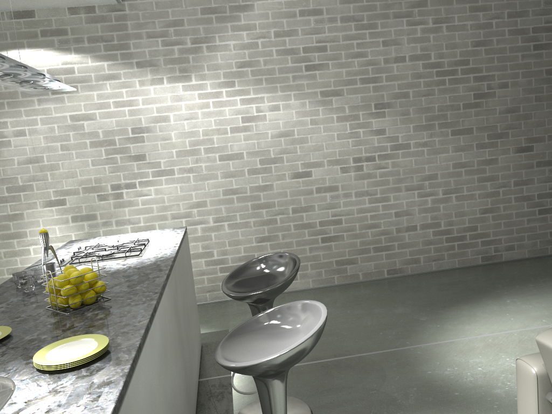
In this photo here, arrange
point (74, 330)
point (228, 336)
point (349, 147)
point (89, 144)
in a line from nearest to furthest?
point (74, 330), point (228, 336), point (89, 144), point (349, 147)

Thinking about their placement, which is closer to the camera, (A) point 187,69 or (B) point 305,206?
(A) point 187,69

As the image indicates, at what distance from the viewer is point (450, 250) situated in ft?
17.0

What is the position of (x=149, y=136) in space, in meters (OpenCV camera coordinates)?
(-1.23, -0.69, 4.65)

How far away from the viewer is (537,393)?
6.53 ft

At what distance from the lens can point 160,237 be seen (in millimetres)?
3420

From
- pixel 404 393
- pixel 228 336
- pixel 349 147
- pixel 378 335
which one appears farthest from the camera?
pixel 349 147

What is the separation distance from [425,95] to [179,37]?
253cm

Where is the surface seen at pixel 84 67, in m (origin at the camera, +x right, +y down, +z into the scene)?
(-1.80, -1.32, 4.50)

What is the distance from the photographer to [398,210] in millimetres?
5041

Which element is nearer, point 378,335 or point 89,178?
point 378,335

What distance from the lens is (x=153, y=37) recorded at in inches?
179

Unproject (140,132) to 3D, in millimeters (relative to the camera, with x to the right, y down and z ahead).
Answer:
(-1314, -719, 4635)

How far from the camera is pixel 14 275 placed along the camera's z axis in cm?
239

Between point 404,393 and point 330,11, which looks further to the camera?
point 330,11

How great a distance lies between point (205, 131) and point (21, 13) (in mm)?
1960

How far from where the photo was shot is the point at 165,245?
312cm

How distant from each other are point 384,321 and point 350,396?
119 cm

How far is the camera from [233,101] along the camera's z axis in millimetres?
4701

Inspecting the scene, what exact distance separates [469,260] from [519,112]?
166 centimetres

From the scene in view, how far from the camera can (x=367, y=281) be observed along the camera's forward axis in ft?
16.7

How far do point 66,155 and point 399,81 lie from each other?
11.1ft

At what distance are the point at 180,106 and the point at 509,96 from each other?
11.2ft
